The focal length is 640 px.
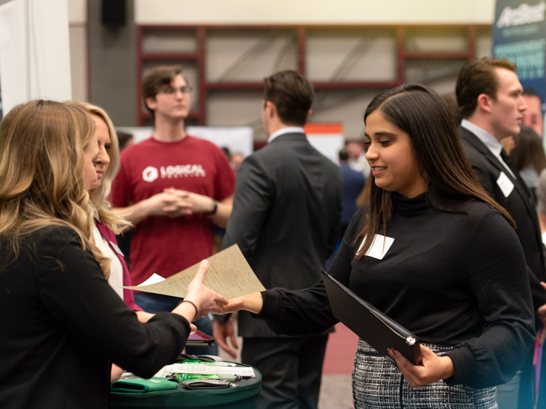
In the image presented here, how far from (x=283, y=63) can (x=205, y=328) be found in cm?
917

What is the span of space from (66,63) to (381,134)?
1.46 meters

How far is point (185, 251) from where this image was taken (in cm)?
286

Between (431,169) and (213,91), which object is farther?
(213,91)

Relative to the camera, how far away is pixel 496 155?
2285 mm

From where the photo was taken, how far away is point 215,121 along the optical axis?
451 inches

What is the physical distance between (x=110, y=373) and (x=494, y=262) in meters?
0.86

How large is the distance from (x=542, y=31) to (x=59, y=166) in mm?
5028

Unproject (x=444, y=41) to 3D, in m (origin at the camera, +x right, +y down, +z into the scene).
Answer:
(3.03, -2.90, 11.41)

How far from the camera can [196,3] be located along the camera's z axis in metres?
11.3

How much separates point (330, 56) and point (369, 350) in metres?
10.4

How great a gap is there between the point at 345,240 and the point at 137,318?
63 cm

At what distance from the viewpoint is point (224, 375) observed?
5.27 feet

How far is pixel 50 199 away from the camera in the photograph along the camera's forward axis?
4.25 ft

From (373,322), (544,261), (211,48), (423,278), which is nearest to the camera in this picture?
(373,322)

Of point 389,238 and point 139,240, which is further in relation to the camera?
point 139,240

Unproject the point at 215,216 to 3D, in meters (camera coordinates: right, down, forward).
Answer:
(-0.26, 0.05, 2.91)

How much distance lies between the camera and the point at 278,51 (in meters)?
11.4

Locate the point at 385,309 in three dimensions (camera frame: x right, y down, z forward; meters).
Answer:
(0.26, 0.25, 1.49)

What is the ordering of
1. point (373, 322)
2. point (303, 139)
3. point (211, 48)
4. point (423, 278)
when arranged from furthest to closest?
point (211, 48)
point (303, 139)
point (423, 278)
point (373, 322)

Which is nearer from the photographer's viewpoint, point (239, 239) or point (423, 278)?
point (423, 278)

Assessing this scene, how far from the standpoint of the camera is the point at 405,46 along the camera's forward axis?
37.4ft

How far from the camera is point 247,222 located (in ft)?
8.40
